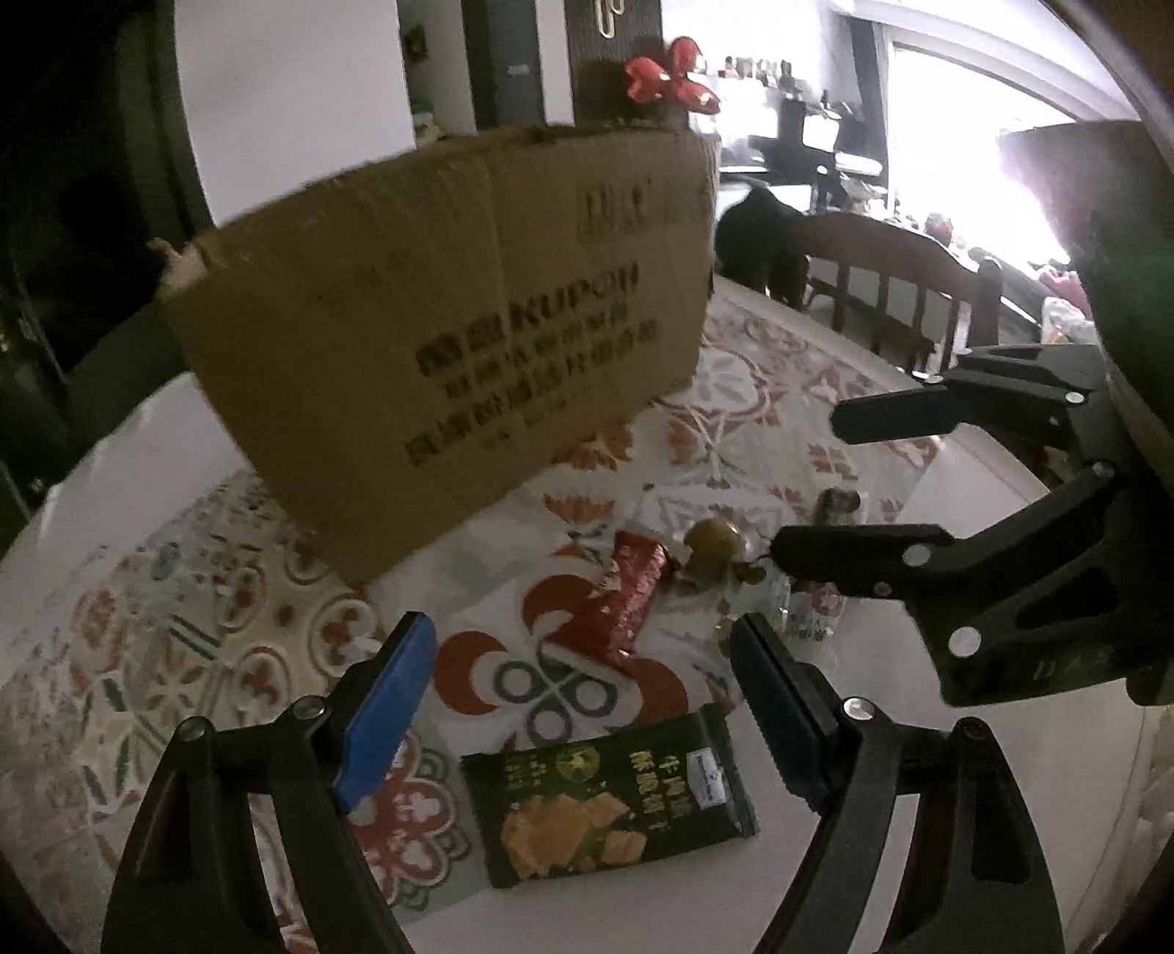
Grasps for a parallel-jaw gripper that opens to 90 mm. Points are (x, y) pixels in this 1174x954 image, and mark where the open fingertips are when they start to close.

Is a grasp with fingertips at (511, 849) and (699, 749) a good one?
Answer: No

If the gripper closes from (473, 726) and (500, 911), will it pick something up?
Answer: No

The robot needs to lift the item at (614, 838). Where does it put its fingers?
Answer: [[586, 712], [632, 894]]

